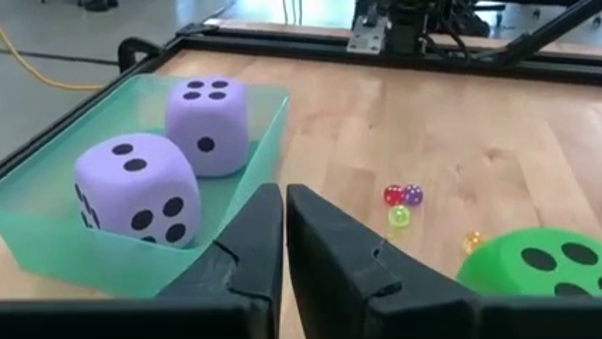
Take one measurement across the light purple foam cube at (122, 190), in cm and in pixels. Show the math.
Actual span ≈ 9.0 cm
Edge pixels: (77, 190), (198, 190)
Apparent span = 198 - 77 = 121 px
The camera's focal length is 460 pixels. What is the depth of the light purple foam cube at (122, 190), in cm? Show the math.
Depth = focal length * actual span / apparent span = 460 * 9.0 / 121 = 34.2 cm
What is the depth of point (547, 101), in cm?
58.9
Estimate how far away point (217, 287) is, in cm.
6.1
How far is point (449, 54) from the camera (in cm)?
69.3
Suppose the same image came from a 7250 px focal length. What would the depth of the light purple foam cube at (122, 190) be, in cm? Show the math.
Depth = focal length * actual span / apparent span = 7250 * 9.0 / 121 = 539.3 cm
